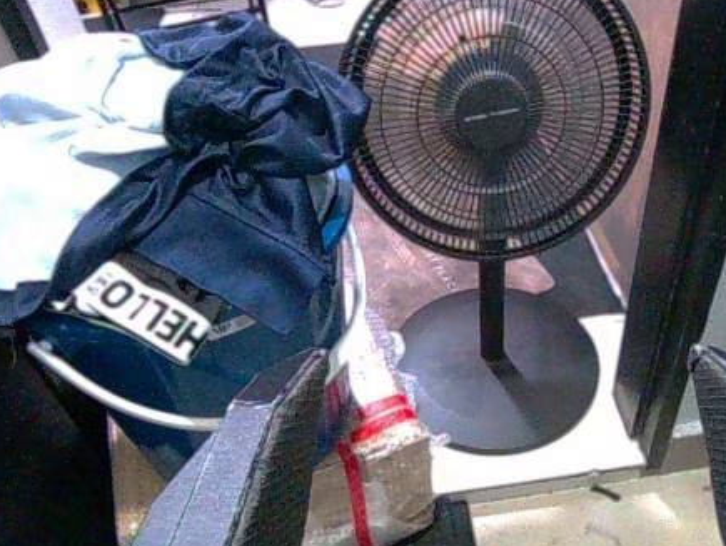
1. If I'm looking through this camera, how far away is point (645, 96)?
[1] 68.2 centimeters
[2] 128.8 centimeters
1
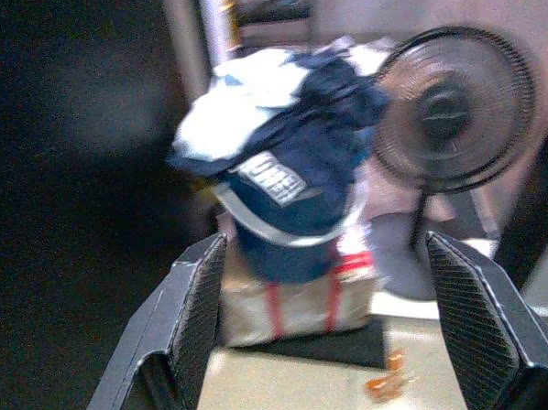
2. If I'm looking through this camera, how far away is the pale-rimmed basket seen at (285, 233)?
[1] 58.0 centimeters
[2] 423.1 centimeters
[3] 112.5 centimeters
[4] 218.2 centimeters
1
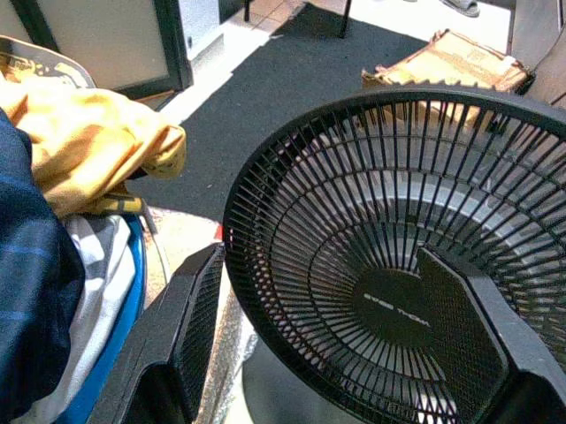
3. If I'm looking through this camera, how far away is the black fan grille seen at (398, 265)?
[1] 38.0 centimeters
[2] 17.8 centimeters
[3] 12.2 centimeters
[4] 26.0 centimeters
4
